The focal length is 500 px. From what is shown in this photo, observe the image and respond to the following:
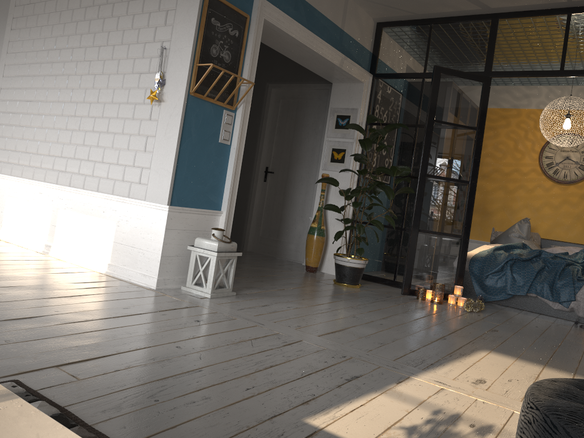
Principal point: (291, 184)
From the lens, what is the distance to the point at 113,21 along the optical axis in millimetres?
4135

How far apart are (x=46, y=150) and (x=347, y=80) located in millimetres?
3241

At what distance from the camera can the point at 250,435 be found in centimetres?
160

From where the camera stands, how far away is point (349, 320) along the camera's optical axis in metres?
3.51

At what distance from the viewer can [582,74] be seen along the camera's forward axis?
4.72 meters

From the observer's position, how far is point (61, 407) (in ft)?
5.14

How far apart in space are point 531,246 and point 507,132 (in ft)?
6.60

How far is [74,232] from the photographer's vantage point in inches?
163

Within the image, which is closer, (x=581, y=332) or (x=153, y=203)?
(x=153, y=203)

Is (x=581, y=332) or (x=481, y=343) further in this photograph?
(x=581, y=332)

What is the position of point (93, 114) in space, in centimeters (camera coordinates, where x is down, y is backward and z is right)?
(-57, -414, -163)

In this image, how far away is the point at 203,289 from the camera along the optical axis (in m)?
3.59

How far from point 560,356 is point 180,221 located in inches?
109

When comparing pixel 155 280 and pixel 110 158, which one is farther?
pixel 110 158

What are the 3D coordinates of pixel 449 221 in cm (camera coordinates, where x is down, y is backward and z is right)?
(37, -508, 158)

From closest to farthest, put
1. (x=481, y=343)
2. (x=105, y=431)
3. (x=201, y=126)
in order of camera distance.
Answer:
1. (x=105, y=431)
2. (x=481, y=343)
3. (x=201, y=126)

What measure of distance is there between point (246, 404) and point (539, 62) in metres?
4.51

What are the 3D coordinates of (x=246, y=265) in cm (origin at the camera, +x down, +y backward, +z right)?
(87, -544, -49)

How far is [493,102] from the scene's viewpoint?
772 cm

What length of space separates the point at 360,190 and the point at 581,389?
146 inches

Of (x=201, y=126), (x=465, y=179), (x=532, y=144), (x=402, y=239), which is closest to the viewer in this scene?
(x=201, y=126)

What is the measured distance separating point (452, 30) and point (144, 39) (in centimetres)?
332

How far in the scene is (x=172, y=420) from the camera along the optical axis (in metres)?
1.63
